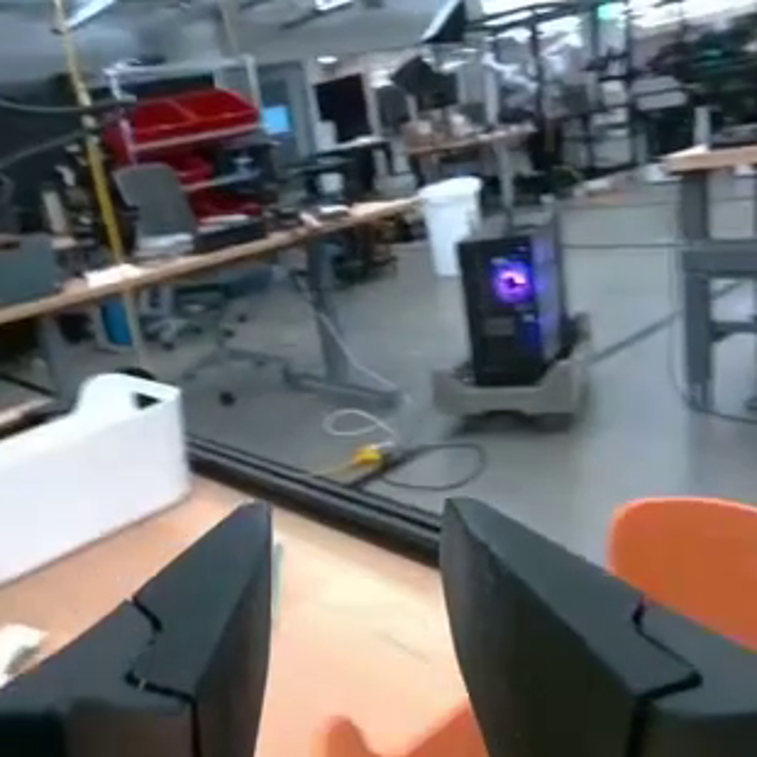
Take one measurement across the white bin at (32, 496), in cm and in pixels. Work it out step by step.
Physical size ~ 9.2 cm
Edges: (34, 427), (78, 549)
Apparent size = sqrt((78 - 34)**2 + (549 - 427)**2) = 130 px
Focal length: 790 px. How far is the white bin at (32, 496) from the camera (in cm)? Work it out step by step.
Depth = focal length * physical size / apparent size = 790 * 9.2 / 130 = 55.9 cm
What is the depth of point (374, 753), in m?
0.25
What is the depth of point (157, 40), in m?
5.19
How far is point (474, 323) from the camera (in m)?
3.02
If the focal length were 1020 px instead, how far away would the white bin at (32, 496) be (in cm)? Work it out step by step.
Depth = focal length * physical size / apparent size = 1020 * 9.2 / 130 = 72.2 cm
